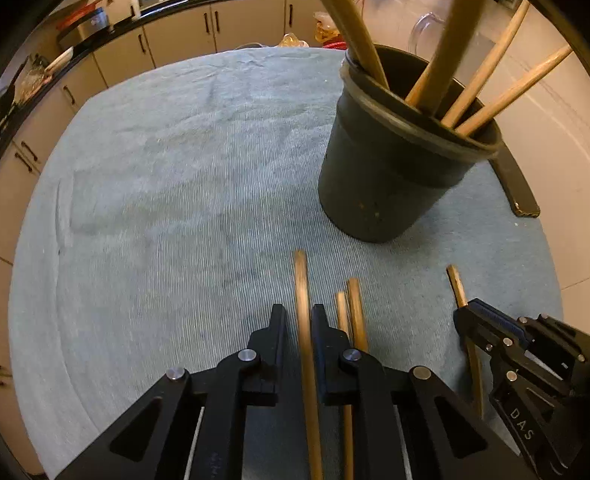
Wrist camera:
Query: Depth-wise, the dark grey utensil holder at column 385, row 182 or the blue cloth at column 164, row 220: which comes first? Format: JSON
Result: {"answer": "dark grey utensil holder"}
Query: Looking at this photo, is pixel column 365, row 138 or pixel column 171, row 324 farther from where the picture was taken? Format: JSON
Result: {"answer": "pixel column 171, row 324"}
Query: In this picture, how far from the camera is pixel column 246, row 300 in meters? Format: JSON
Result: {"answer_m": 0.125}
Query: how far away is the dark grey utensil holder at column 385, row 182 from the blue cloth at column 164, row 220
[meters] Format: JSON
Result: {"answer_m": 0.139}
